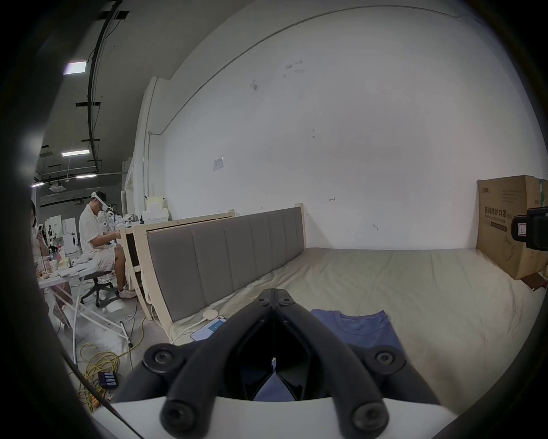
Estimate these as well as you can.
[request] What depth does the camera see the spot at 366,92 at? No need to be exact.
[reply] 0.89 m
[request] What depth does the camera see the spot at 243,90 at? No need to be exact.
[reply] 1.56 m
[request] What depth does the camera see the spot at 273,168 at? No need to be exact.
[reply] 1.50 m
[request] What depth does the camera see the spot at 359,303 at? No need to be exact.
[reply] 0.51 m
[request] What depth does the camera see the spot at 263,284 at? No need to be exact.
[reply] 0.79 m
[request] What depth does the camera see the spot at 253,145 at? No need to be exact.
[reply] 1.60 m
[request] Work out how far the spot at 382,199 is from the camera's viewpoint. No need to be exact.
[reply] 1.00 m
